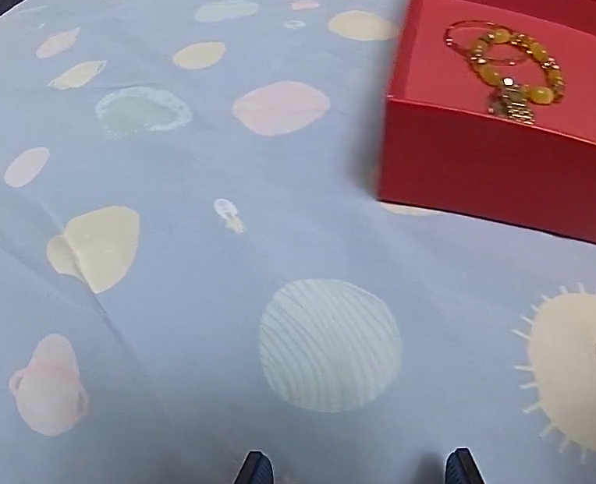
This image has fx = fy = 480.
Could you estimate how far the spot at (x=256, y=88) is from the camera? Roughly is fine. I'd say 25 centimeters.
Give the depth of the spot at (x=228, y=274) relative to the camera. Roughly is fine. Estimated at 17 centimeters.
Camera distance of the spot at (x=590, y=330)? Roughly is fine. That's 15 centimeters.
